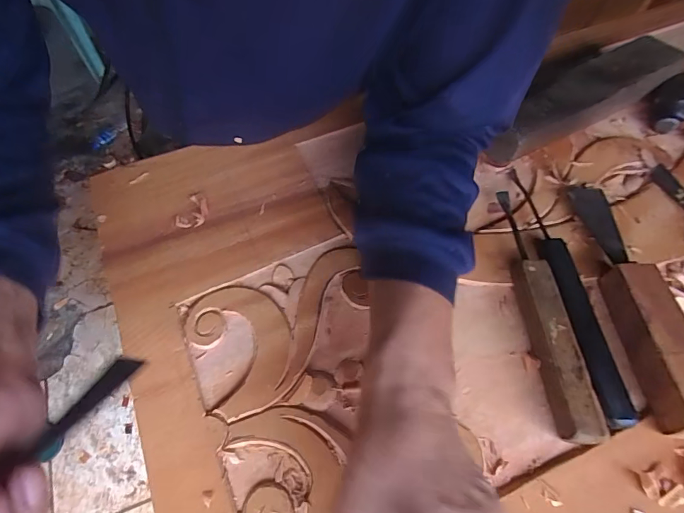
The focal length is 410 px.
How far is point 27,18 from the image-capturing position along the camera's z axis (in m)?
0.294

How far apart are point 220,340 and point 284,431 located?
0.088 metres

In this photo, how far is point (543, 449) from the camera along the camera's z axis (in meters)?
0.303

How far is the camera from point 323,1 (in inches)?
10.02

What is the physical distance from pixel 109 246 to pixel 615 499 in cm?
43.7

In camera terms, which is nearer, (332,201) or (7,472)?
(7,472)

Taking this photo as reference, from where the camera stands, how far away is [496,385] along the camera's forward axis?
0.329 metres

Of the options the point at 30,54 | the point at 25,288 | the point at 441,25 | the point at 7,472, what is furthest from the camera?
the point at 30,54

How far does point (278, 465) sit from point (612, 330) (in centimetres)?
28.9

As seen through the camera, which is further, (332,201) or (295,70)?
(332,201)

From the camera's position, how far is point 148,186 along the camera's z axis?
15.87 inches

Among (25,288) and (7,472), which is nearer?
(7,472)

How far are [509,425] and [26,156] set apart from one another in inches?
16.13

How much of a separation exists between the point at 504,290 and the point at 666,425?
0.453 ft

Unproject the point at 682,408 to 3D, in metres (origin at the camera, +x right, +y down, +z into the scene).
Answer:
(0.226, 0.102, 0.292)

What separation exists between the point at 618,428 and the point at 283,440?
23.7cm

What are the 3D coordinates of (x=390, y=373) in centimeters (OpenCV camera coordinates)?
(2.8, 6.9, 24.4)

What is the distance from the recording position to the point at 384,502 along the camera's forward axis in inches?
8.33

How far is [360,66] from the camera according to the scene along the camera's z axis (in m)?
0.311

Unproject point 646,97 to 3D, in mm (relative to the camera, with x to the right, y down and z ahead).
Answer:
(337, -178, 484)

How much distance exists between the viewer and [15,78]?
290 mm

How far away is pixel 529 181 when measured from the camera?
43.0cm

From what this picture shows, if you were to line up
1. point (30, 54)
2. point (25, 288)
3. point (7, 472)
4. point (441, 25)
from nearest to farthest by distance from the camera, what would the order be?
1. point (7, 472)
2. point (25, 288)
3. point (441, 25)
4. point (30, 54)
